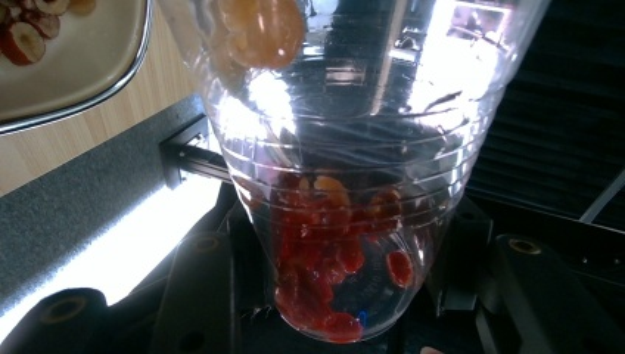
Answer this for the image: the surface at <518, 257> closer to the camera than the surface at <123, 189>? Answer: yes
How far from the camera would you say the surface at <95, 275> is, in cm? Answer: 102.9
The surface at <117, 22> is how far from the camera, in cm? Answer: 13.3
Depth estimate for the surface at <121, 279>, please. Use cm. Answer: 114.1
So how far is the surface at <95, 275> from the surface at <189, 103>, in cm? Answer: 68.9
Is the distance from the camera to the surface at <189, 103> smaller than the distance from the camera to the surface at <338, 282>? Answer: no
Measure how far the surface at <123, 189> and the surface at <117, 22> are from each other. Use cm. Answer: 106.4
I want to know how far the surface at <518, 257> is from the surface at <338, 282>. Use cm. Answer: 3.8
